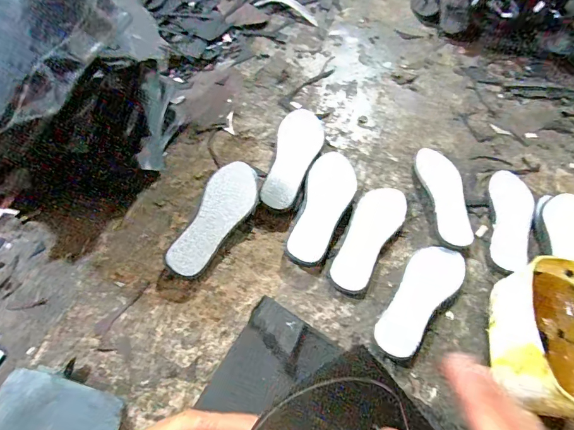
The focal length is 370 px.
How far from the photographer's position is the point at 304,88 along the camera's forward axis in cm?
83.4

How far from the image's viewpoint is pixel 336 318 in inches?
23.20

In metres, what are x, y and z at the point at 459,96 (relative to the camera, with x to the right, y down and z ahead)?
(0.402, -0.276, 0.846)

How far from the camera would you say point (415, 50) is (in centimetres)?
92.7

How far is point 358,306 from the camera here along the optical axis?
1.974ft

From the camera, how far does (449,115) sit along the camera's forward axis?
32.17 inches

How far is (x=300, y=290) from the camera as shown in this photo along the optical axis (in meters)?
0.61

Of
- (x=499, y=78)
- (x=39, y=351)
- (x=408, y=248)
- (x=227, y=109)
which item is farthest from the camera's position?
(x=499, y=78)

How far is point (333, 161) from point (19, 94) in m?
0.49

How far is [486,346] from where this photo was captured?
0.57m

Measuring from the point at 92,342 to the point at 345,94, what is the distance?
68.5 cm

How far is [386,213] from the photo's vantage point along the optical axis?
666 millimetres

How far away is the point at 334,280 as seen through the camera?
2.025 ft

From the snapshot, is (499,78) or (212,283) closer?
(212,283)

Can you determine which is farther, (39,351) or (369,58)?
(369,58)

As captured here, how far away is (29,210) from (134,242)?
23.1cm

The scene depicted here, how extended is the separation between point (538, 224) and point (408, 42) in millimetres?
559

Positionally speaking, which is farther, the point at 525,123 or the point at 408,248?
the point at 525,123

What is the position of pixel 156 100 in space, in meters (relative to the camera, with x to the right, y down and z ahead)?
(-0.257, -0.225, 0.726)

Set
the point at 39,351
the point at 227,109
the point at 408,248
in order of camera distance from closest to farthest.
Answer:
the point at 39,351 → the point at 408,248 → the point at 227,109

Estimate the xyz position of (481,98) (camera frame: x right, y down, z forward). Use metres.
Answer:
(0.456, -0.274, 0.851)

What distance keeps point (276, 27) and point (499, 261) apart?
75.1cm

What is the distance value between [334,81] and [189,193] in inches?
16.83
